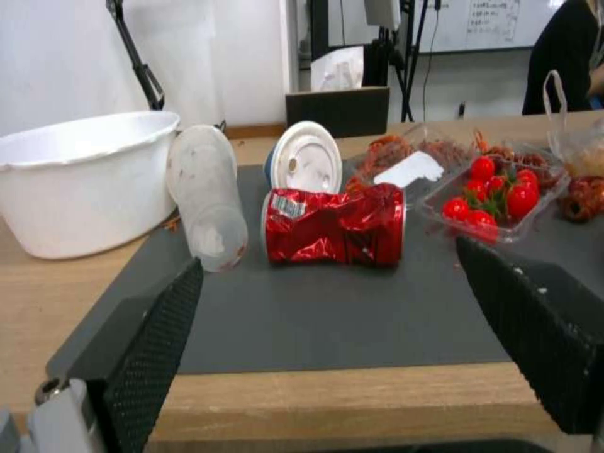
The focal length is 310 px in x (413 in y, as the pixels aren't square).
Q1. Compare the depth of pixel <591, 321> and pixel <70, 182>. Which is farther?
A1. pixel <70, 182>

Q2. Tell me: pixel <528, 368> or pixel <509, 219>, which is nearer the camera?
A2. pixel <528, 368>

Q3. How far is it from pixel <70, 182> over to pixel <237, 207>? Report lengths in cm. Roughly is fine.
A3. 18 cm

